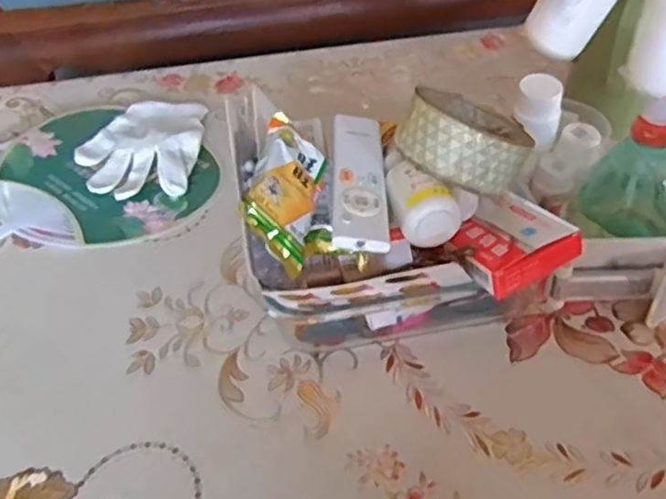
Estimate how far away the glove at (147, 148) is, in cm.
67.6
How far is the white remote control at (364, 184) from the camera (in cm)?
45.0
